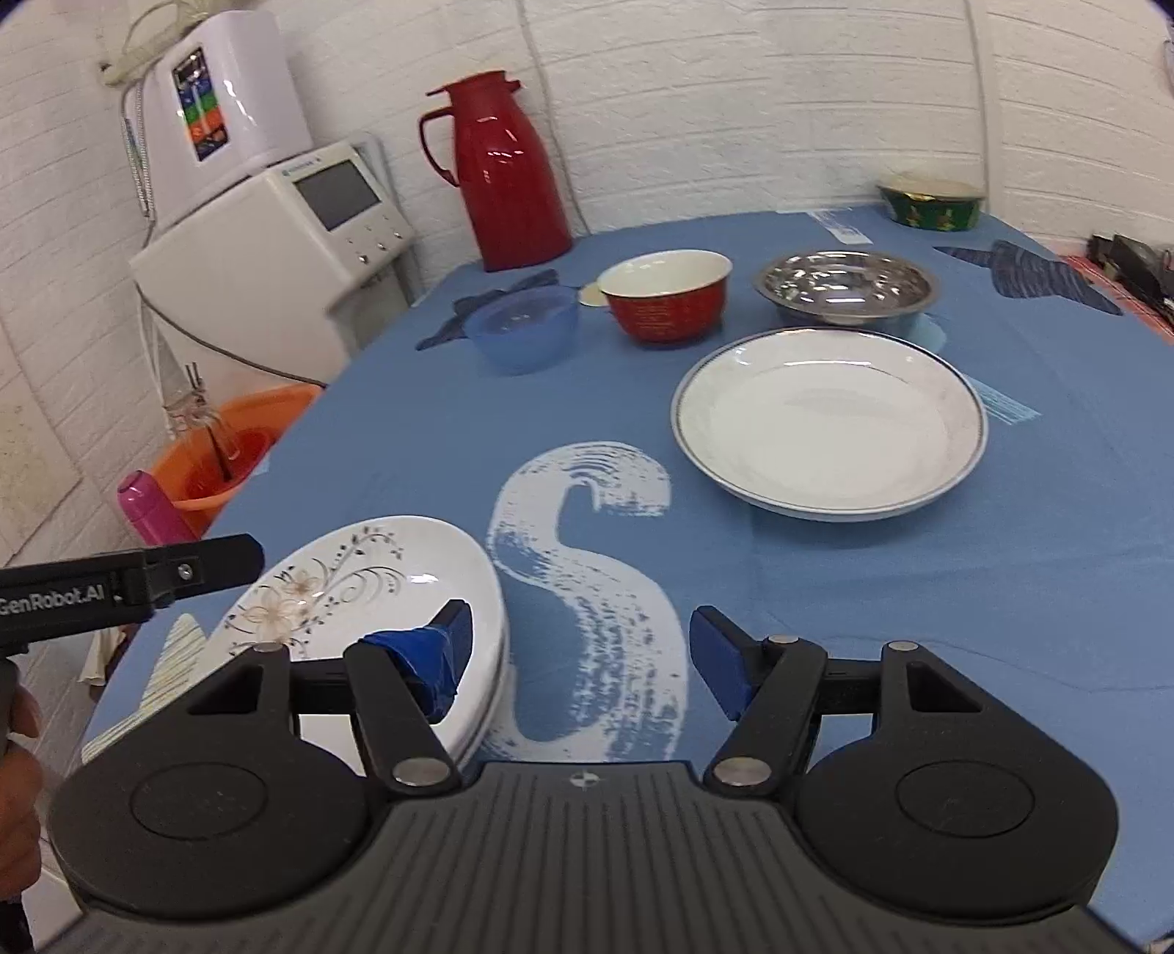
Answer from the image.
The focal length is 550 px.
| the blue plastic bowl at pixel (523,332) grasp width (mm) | 86 |
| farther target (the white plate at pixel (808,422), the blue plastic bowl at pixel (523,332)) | blue plastic bowl |
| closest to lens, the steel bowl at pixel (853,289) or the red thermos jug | steel bowl |
